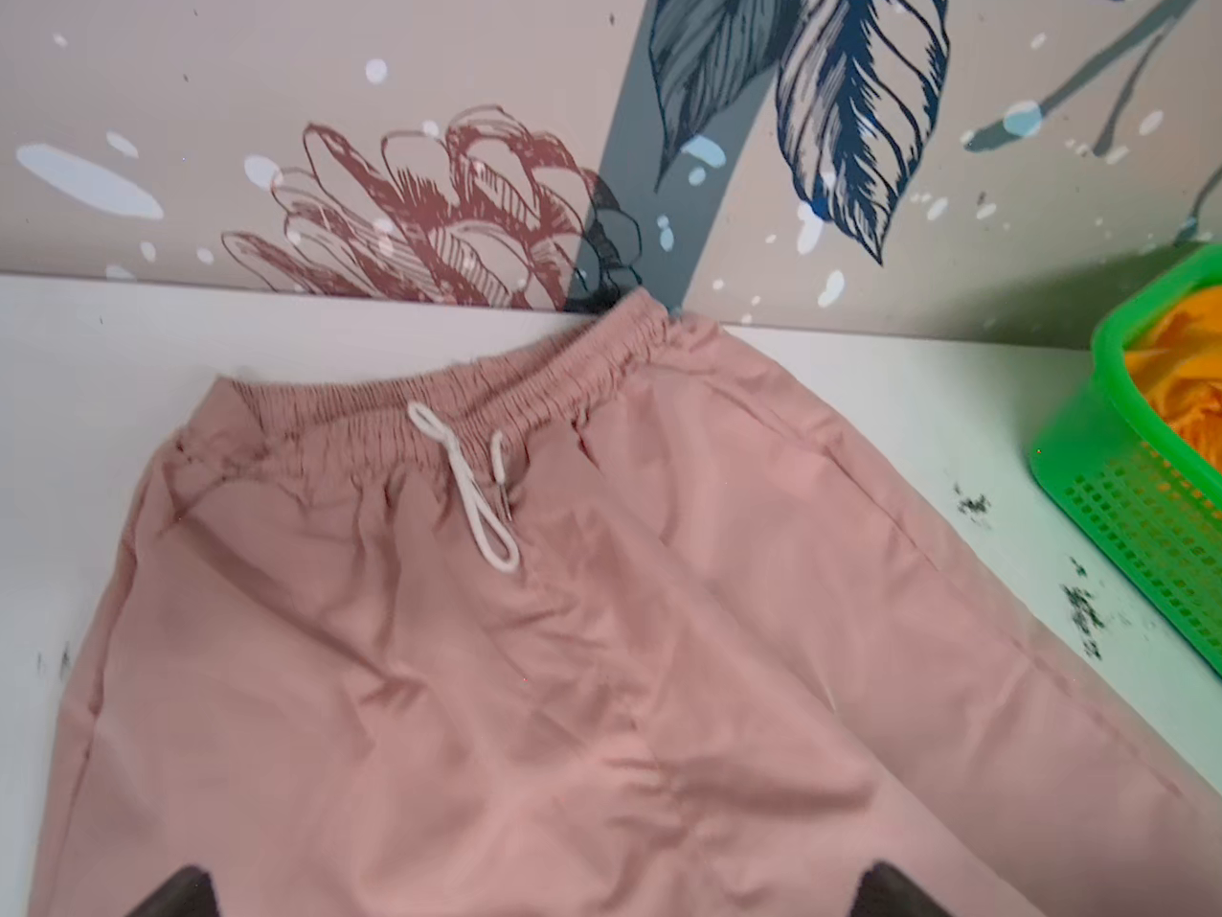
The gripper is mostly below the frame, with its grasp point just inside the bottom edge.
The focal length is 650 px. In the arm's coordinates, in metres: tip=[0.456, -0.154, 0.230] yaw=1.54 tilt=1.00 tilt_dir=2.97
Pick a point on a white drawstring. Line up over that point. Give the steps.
White drawstring: pixel (481, 515)
Going straight down, the gripper lands at: (419, 914)
Offset right in the image ≈ 0.020 m
Offset up in the image ≈ 0.184 m
Image right, in the arm's axes = (cos(yaw), sin(yaw)) = (cos(1.54), sin(1.54)) = (0.031, 1.000)
Image up, in the arm's axes = (-sin(yaw), cos(yaw)) = (-1.000, 0.031)
Move = offset right × image right + offset up × image up = 0.020 × (0.031, 1.000) + 0.184 × (-1.000, 0.031) = (-0.183, 0.026) m
New position = tip + move = (0.456, -0.154) + (-0.183, 0.026) = (0.273, -0.128) m
Length of the move = √((-0.183)² + 0.026²) = 0.185 m
Lined up before moving (within 0.02 m)? 0.185 ≥ 0.02, so no
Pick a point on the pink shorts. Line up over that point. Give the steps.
Pink shorts: pixel (538, 798)
Going straight down, the gripper lands at: (419, 914)
Offset right in the image ≈ 0.053 m
Offset up in the image ≈ 0.045 m
Image right, in the arm's axes = (cos(yaw), sin(yaw)) = (cos(1.54), sin(1.54)) = (0.031, 1.000)
Image up, in the arm's axes = (-sin(yaw), cos(yaw)) = (-1.000, 0.031)
Move = offset right × image right + offset up × image up = 0.053 × (0.031, 1.000) + 0.045 × (-1.000, 0.031) = (-0.043, 0.054) m
New position = tip + move = (0.456, -0.154) + (-0.043, 0.054) = (0.413, -0.100) m
Length of the move = √((-0.043)² + 0.054²) = 0.069 m
Lined up before moving (within 0.02 m)? 0.069 ≥ 0.02, so no
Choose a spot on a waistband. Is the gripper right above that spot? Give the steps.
Waistband: pixel (308, 431)
Going straight down, the gripper lands at: (419, 914)
Offset right in the image ≈ -0.078 m
Offset up in the image ≈ 0.221 m
Image right, in the arm's axes = (cos(yaw), sin(yaw)) = (cos(1.54), sin(1.54)) = (0.031, 1.000)
Image up, in the arm's axes = (-sin(yaw), cos(yaw)) = (-1.000, 0.031)
Move = offset right × image right + offset up × image up = -0.078 × (0.031, 1.000) + 0.221 × (-1.000, 0.031) = (-0.223, -0.071) m
New position = tip + move = (0.456, -0.154) + (-0.223, -0.071) = (0.233, -0.225) m
Length of the move = √((-0.223)² + (-0.071)²) = 0.234 m
Lined up (within 0.02 m)? 0.234 ≥ 0.02, so no
